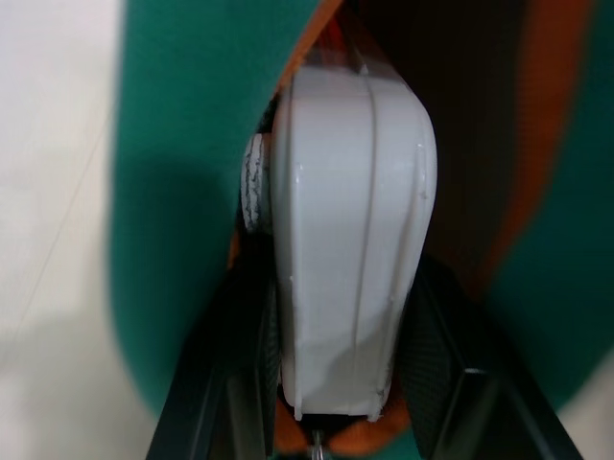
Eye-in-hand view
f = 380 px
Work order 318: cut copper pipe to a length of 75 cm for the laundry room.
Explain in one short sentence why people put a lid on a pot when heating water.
A lid traps heat so the water boils faster.
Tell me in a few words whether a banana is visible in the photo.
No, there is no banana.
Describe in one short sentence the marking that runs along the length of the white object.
A thin seam line runs lengthwise along the white object.
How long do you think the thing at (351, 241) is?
about 8.2 centimetres
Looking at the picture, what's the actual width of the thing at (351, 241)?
about 2.7 centimetres
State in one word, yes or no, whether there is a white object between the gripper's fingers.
Yes
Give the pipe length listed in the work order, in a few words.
75 cm
